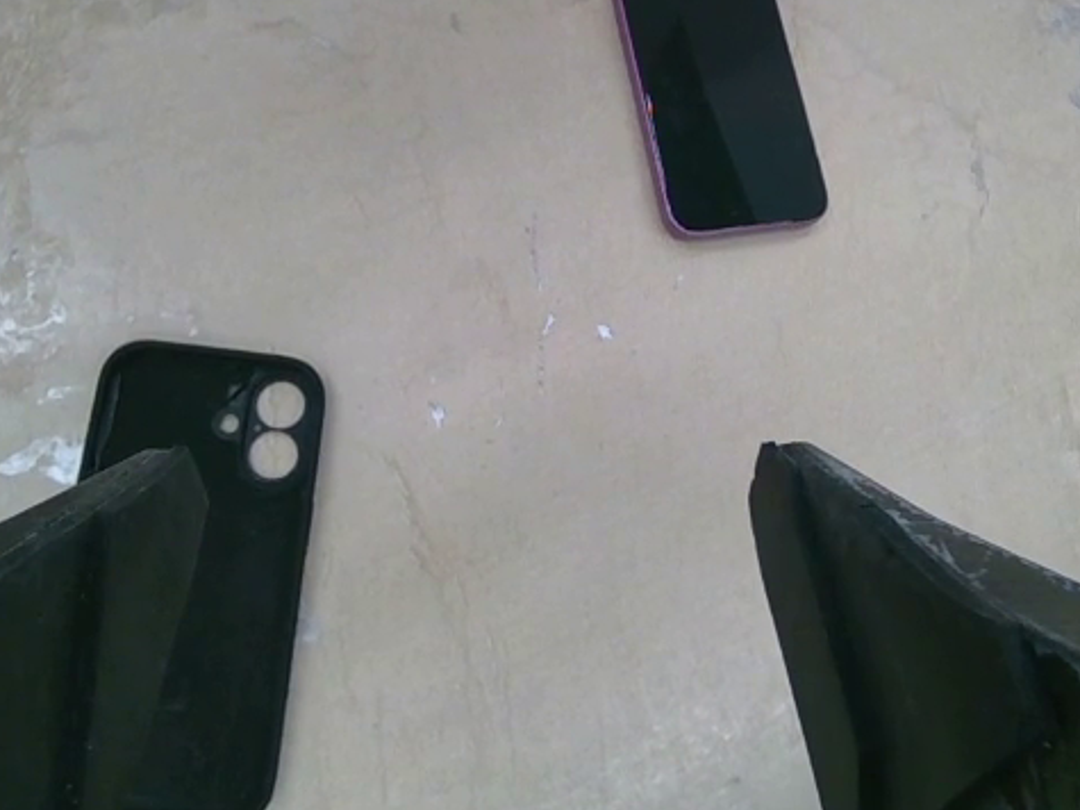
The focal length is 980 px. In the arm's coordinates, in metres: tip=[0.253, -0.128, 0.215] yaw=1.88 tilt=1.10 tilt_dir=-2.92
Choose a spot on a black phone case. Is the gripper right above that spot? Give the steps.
Black phone case: pixel (178, 387)
Going straight down, the gripper lands at: (398, 522)
Gap right in the image ≈ -0.077 m
Gap up in the image ≈ 0.044 m
Image right, in the arm's axes = (cos(yaw), sin(yaw)) = (cos(1.88), sin(1.88)) = (-0.304, 0.953)
Image up, in the arm's axes = (-sin(yaw), cos(yaw)) = (-0.953, -0.304)
Move = gap right × image right + gap up × image up = -0.077 × (-0.304, 0.953) + 0.044 × (-0.953, -0.304) = (-0.019, -0.087) m
Target = tip + move = (0.253, -0.128) + (-0.019, -0.087) = (0.234, -0.215) m
Length of the move = √((-0.019)² + (-0.087)²) = 0.089 m
Lined up (within 0.02 m)? 0.089 ≥ 0.02, so no
